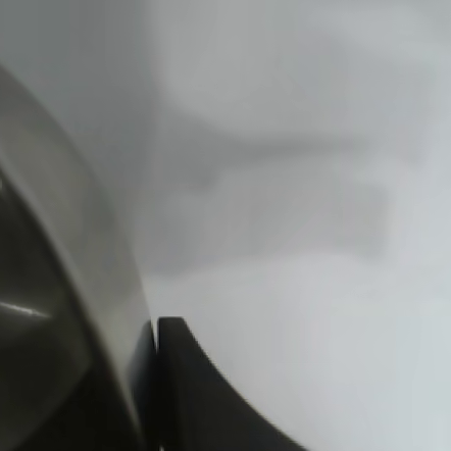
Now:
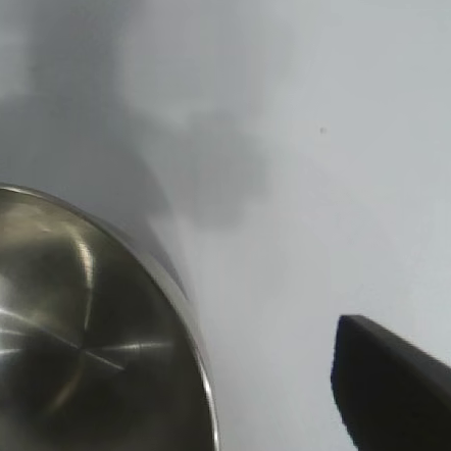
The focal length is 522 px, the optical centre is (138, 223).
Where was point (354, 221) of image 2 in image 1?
out of view
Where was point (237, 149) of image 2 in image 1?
out of view
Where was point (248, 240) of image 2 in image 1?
[311, 106]
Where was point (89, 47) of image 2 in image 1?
out of view
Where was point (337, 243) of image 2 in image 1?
out of view
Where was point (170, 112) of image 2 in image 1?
out of view
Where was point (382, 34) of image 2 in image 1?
out of view
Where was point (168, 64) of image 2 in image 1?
out of view
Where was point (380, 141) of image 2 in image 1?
out of view
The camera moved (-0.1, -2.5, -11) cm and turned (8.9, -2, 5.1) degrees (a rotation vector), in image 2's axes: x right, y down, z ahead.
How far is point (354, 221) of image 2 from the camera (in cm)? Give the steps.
Match in image 1: out of view, so can't triangulate
Depth by eye ≈ 26.1 cm
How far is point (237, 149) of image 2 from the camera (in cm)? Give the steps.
Match in image 1: out of view, so can't triangulate
Depth by eye ≈ 27.7 cm
